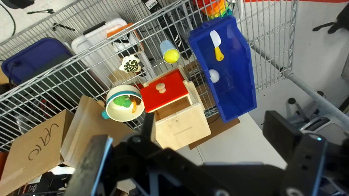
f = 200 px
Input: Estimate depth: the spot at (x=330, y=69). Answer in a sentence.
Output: Looking through the camera, the spot at (x=330, y=69) is about 2.117 metres away.
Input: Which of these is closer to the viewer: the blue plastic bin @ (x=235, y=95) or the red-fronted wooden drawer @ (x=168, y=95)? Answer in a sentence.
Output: Between the red-fronted wooden drawer @ (x=168, y=95) and the blue plastic bin @ (x=235, y=95), the nearer to the camera turns out to be the red-fronted wooden drawer.
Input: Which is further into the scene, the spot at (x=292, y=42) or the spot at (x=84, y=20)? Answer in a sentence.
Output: Comparing how far the spot at (x=292, y=42) and the spot at (x=84, y=20) are from the camera, the farther is the spot at (x=84, y=20).
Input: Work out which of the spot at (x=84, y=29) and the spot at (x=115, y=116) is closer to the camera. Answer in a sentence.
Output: Comparing the spot at (x=84, y=29) with the spot at (x=115, y=116), the nearer to the camera is the spot at (x=115, y=116).
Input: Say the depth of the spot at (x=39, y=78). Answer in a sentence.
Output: From the lens, the spot at (x=39, y=78) is about 0.574 metres away.
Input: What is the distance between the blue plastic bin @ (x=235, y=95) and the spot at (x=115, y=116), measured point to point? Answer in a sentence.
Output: The direct distance between the blue plastic bin @ (x=235, y=95) and the spot at (x=115, y=116) works out to 0.446 metres.
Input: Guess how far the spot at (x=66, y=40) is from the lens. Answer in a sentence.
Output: The spot at (x=66, y=40) is at a depth of 1.155 metres.
